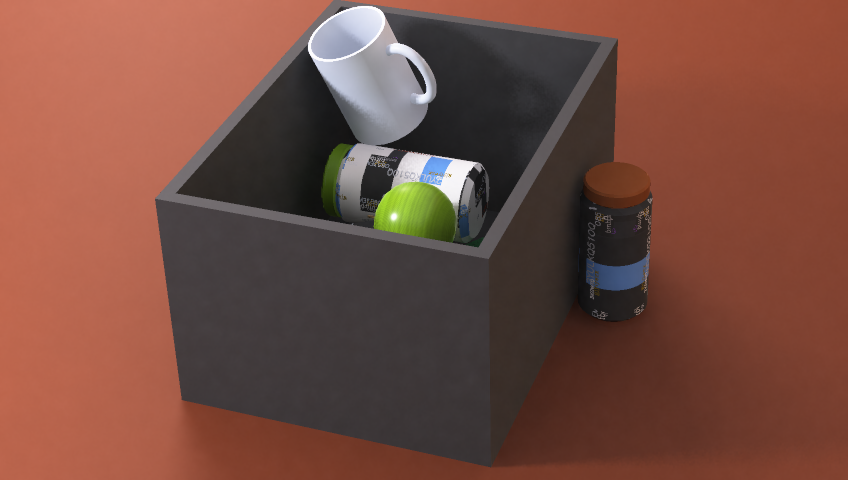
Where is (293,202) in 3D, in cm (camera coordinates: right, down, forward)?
(-13.1, -3.8, 178.9)

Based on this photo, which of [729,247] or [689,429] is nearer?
[689,429]

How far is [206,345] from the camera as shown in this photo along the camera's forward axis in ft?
5.242

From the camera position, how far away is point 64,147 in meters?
2.035

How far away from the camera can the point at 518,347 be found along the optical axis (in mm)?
1577

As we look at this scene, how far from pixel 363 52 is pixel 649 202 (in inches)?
12.06

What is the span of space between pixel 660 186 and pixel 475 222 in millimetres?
273

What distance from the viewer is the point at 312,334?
1.546 meters

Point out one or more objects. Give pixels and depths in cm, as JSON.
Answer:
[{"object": "jar", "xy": [614, 241], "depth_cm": 166.9}]

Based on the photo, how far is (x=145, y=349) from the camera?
67.44 inches

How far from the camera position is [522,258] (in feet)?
5.043

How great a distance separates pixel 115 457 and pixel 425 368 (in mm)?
293

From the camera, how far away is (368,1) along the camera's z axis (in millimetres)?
2325

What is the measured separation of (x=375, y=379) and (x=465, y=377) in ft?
0.282

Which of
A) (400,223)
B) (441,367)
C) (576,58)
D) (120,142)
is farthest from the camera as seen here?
(120,142)

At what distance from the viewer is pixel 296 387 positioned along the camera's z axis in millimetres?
1587

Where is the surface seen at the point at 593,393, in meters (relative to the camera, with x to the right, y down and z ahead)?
(0.155, 0.141, 1.637)

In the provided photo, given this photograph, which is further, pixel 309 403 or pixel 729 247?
pixel 729 247
